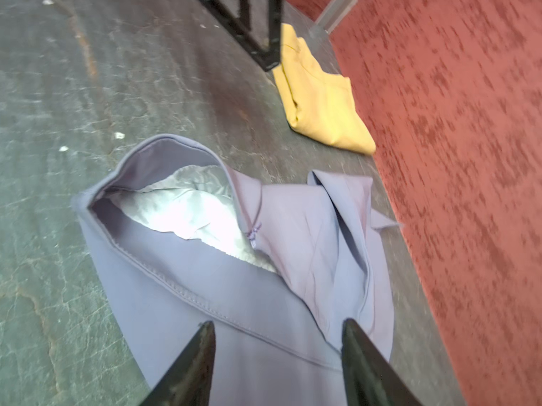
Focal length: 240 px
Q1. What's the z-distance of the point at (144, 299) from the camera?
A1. Somewhere near 19.1cm.

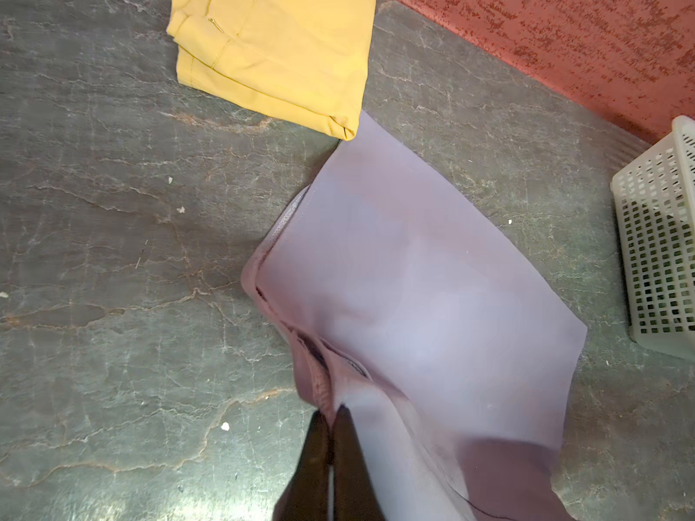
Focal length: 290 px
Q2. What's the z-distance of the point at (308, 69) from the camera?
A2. Somewhere near 31.1cm.

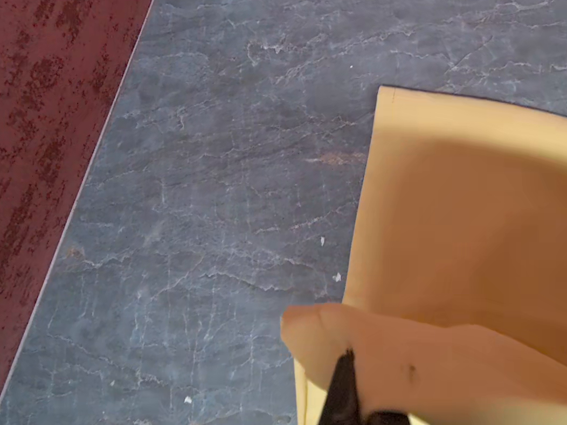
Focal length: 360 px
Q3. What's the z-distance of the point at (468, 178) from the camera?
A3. Somewhere near 25.8cm.

